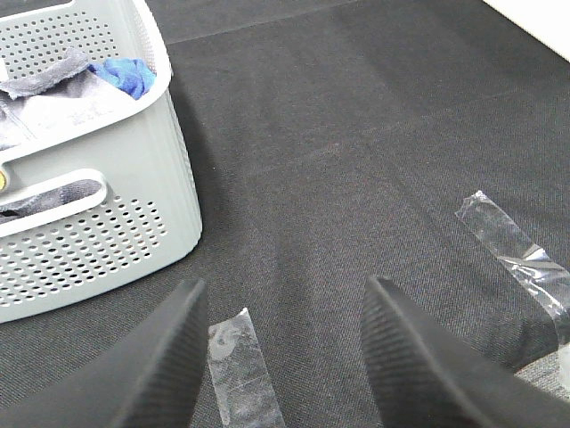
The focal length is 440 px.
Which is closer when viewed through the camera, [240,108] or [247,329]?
[247,329]

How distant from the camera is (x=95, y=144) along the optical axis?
0.297 meters

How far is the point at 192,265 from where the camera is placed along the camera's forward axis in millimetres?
440

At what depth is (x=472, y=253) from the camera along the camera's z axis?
432 mm

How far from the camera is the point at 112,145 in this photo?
305 mm

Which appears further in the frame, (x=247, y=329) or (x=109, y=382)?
(x=247, y=329)

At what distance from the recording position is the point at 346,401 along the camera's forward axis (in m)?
0.351

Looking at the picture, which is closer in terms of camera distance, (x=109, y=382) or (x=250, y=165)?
(x=109, y=382)

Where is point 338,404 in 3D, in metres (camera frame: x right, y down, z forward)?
(0.044, 0.166, 0.350)

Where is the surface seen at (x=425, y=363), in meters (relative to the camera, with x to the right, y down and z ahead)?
(0.025, 0.030, 0.078)

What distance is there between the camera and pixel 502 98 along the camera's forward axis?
0.580m

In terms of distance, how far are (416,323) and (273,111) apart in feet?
1.696

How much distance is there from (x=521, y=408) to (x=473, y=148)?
506 mm

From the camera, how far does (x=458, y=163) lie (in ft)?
1.672

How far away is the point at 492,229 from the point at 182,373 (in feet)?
1.392

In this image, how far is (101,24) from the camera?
0.581m

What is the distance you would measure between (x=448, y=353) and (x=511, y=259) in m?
0.394

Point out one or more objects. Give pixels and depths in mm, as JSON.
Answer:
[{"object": "grey perforated basket", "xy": [117, 232], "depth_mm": 369}, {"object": "smaller bright blue cloth", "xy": [130, 75], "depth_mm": 504}, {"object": "grey-blue towel", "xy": [56, 100], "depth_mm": 464}]
